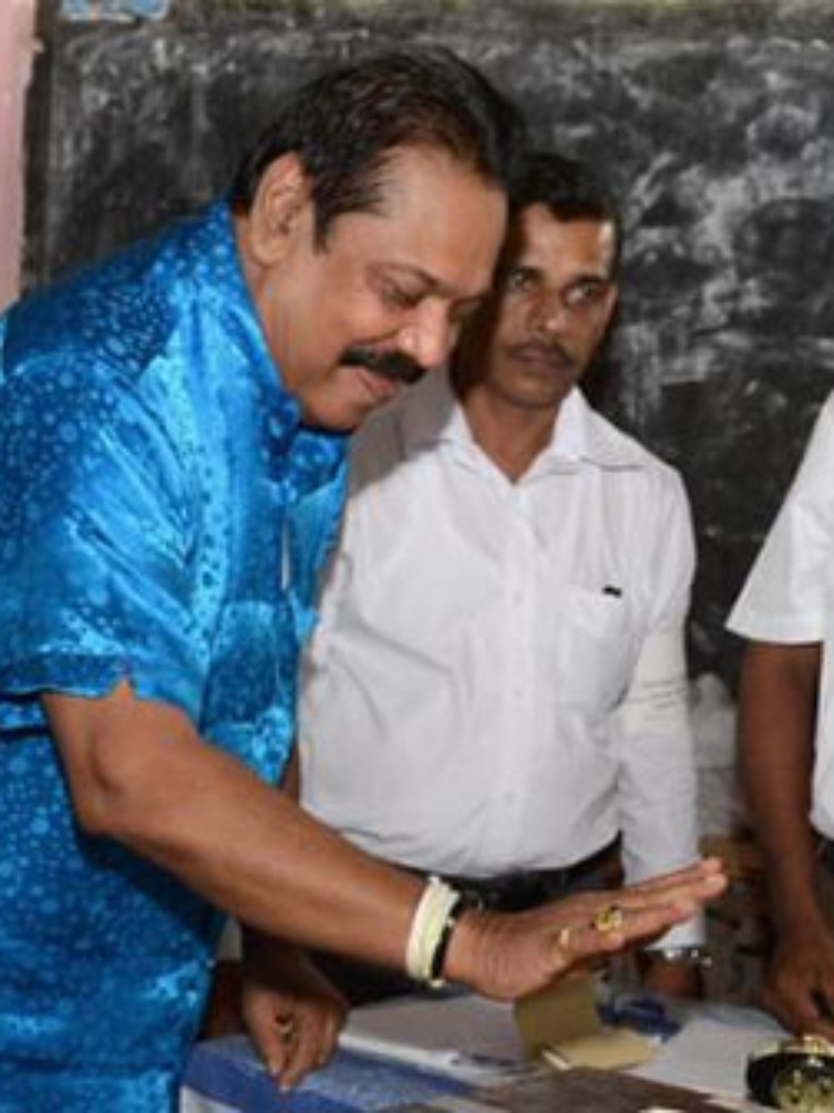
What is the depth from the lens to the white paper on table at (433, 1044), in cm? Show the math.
Opposite edges: (347, 1023), (526, 1067)
Actual size parallel to the image plane ≈ 17.8 cm
Size in pixels = √((526 - 347)² + (1067 - 1023)²) = 184 px
Focal length ≈ 2350 px
Depth = focal length · actual size / size in pixels = 2350 · 17.8 / 184 = 227.3 cm
